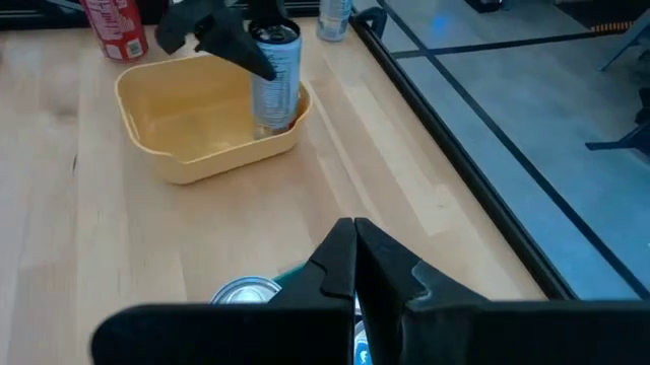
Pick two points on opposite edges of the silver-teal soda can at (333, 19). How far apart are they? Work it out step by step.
Real size ≈ 5.4 cm
Opposite edges: (318, 18), (348, 21)
Size in the image = sqrt((348 - 318)^2 + (21 - 18)^2) = 30 px
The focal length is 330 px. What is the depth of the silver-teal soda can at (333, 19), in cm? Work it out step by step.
Depth = focal length * real size / size in the image = 330 * 5.4 / 30 = 59.4 cm
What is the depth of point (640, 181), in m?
1.834
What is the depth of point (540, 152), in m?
1.849
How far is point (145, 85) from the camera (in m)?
0.404
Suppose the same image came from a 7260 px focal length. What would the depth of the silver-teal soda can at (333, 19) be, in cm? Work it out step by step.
Depth = focal length * real size / size in the image = 7260 * 5.4 / 30 = 1306.8 cm
